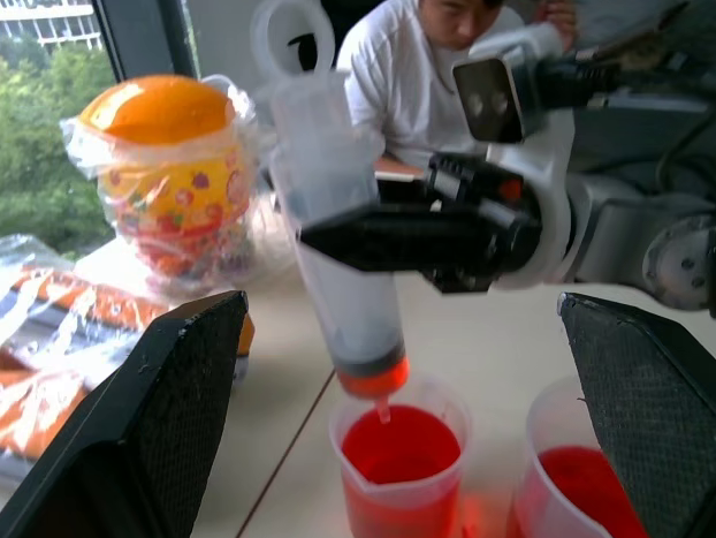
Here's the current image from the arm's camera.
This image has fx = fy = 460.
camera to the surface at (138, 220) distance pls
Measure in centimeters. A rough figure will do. Depth: 43 centimeters.
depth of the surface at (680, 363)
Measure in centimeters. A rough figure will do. Its depth is about 7 centimeters.
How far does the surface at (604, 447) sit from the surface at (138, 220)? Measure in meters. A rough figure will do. About 0.43 meters.
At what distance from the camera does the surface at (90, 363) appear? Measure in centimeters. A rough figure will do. 32 centimeters from the camera.
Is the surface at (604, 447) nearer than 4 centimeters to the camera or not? nope
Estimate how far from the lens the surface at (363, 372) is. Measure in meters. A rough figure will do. That's 0.22 meters.
